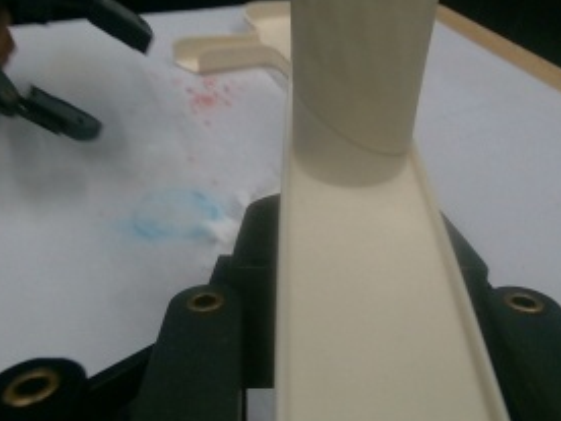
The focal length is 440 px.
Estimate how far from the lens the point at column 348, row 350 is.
About 3 inches

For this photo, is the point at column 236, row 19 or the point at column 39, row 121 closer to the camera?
The point at column 39, row 121

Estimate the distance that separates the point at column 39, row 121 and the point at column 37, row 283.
About 4 inches

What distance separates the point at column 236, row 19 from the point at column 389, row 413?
About 19 inches

